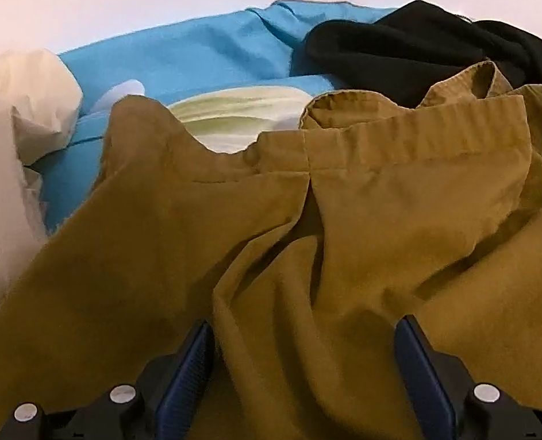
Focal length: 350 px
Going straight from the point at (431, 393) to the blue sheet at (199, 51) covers 0.289 metres.
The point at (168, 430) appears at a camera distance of 0.069 metres.
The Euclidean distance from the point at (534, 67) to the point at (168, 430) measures 0.361 metres.
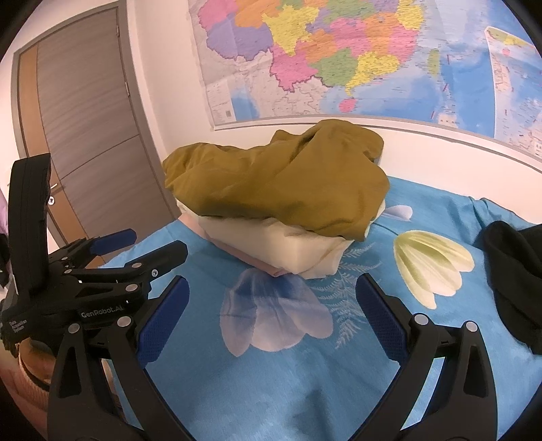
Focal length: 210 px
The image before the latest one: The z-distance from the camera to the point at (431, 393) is 0.072 metres.
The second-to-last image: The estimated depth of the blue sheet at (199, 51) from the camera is 0.271 metres.
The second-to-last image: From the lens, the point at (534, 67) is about 0.233 metres away.
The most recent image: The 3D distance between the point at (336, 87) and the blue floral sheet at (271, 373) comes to 0.420 metres.
